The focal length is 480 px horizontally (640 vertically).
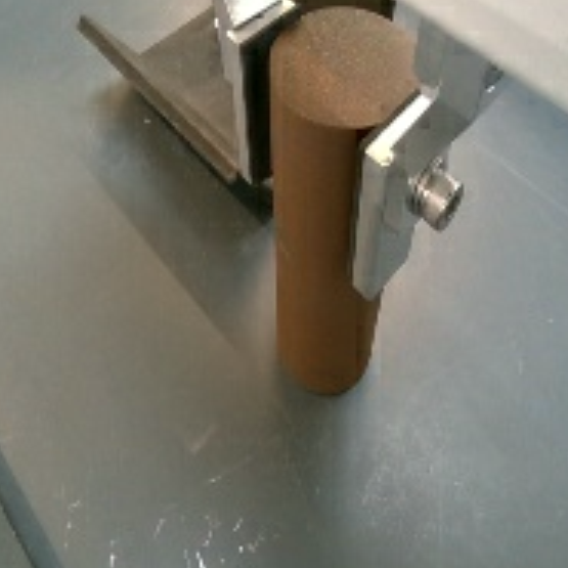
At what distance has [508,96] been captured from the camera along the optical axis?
10.84 inches

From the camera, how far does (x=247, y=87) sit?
134 mm

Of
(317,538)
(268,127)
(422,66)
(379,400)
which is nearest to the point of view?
(422,66)

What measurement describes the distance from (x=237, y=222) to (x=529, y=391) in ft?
0.463

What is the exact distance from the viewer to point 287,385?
195mm

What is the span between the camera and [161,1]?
31.9cm

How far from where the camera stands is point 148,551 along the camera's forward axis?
0.548 feet

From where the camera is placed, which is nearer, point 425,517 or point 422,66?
point 422,66

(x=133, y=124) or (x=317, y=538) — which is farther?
(x=133, y=124)

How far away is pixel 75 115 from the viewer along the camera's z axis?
270 mm

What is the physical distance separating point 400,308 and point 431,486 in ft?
0.197

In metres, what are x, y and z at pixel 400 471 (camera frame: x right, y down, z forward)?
(0.044, 0.053, 0.178)

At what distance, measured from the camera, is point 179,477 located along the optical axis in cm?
17.8

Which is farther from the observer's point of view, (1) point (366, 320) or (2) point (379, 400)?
(2) point (379, 400)

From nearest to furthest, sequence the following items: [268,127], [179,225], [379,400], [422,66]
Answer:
[422,66], [268,127], [379,400], [179,225]

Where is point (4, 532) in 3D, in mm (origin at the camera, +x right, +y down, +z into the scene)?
(-92, 61, 157)

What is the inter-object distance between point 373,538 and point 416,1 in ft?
0.447

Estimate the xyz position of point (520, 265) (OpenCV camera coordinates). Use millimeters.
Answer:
(111, -6, 221)

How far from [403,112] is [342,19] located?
34mm

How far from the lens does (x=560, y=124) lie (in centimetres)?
26.5

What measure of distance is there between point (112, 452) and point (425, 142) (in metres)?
0.142

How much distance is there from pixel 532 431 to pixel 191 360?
0.139m

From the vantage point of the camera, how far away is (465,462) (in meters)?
0.179
